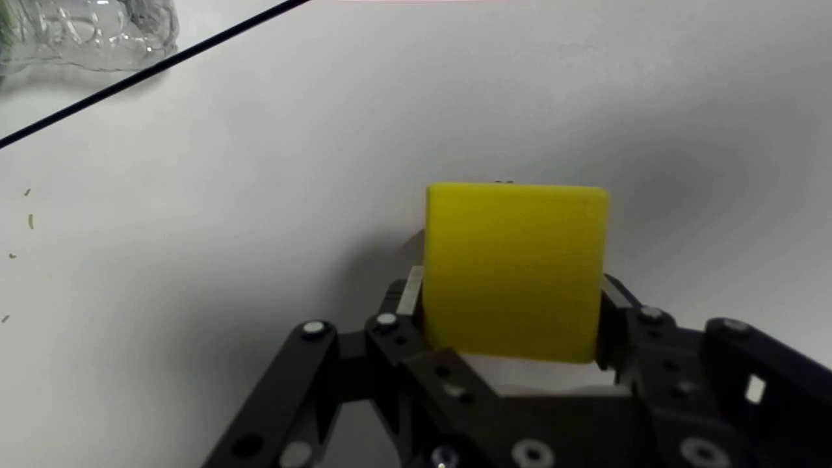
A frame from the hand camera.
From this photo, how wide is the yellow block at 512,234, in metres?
0.053 metres
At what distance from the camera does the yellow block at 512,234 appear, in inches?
5.3 inches
